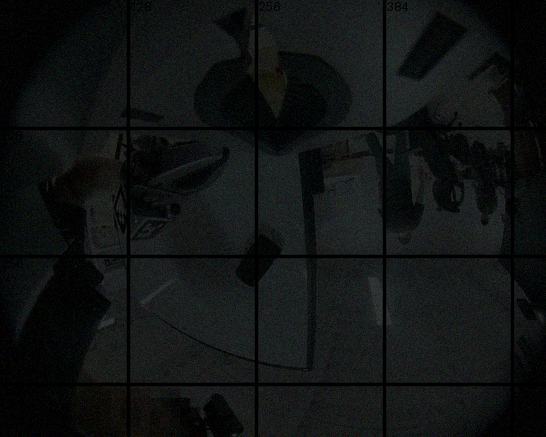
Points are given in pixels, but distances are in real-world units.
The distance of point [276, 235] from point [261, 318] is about 9.2 inches.
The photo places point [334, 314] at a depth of 62.0 inches.
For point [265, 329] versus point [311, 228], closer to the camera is point [311, 228].
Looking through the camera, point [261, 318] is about 11.5 inches away.
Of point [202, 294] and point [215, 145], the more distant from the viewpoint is point [202, 294].
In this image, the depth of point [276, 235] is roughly 10.1 inches.
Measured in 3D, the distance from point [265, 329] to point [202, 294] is 8.5 inches.
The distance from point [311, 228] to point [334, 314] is 82.5 inches.
